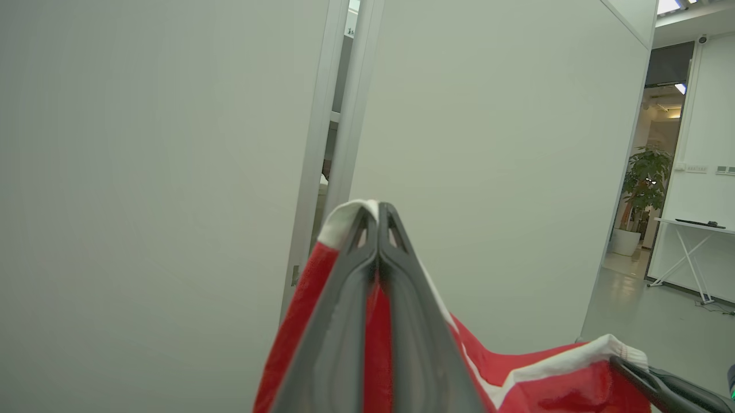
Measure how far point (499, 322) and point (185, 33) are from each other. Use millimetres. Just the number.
855
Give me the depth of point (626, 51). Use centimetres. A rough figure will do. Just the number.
81
